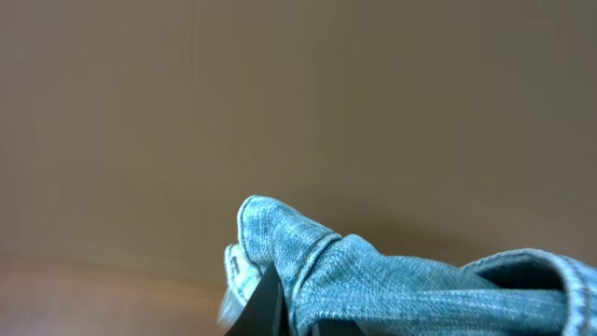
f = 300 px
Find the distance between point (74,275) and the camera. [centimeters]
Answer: 49.5
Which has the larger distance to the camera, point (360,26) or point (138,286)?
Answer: point (138,286)
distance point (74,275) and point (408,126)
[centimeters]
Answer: 56.3
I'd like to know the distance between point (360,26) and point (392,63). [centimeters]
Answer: 4.7
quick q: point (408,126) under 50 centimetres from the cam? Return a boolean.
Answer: True
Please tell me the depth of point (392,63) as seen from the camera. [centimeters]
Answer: 28.3
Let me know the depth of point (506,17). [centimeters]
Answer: 26.0
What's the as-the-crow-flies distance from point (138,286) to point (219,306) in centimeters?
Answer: 14.7
